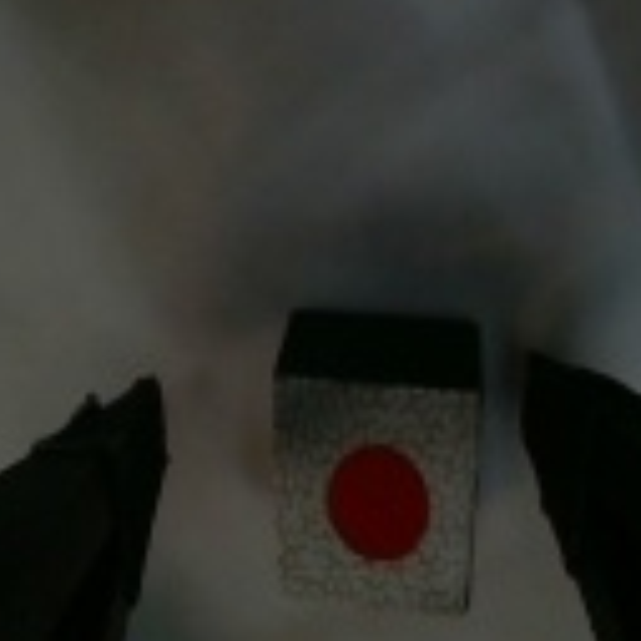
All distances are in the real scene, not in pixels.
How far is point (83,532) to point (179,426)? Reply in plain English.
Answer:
A straight line from point (83,532) to point (179,426) would be 6.4 cm long.
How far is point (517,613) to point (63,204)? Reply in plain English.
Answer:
A straight line from point (517,613) to point (63,204) would be 11.6 cm long.
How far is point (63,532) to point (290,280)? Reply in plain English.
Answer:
A straight line from point (63,532) to point (290,280) would be 6.8 cm long.
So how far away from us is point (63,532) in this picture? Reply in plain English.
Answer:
Point (63,532) lies at roughly 9.7 cm from the camera.
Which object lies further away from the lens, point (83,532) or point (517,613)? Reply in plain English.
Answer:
Of point (83,532) and point (517,613), the more distant from the viewpoint is point (517,613).
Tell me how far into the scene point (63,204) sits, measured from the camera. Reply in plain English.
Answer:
In camera coordinates, point (63,204) has a depth of 15.5 cm.
